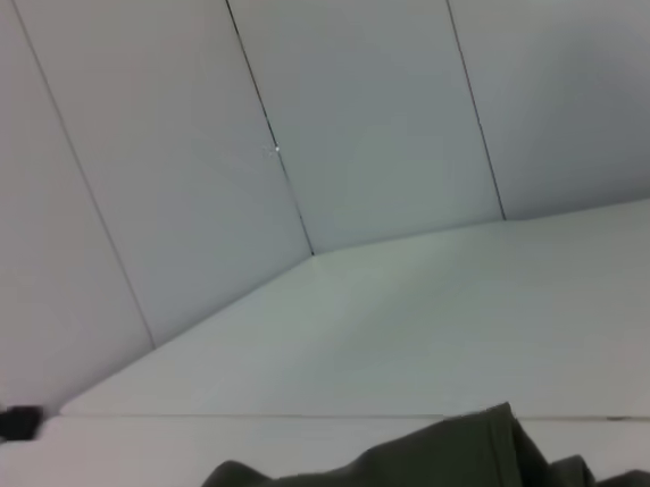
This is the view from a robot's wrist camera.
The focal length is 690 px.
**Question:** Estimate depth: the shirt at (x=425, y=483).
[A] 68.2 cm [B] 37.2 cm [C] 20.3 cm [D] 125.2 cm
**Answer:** B

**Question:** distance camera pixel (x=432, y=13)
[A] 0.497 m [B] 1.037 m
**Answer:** B

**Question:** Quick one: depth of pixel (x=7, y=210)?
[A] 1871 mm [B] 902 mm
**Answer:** B

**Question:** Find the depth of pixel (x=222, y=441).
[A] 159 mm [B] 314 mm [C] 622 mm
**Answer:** C

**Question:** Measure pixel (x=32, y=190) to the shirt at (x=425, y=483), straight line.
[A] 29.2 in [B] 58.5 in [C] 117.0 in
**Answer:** A

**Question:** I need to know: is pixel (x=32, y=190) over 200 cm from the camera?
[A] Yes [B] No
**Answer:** B

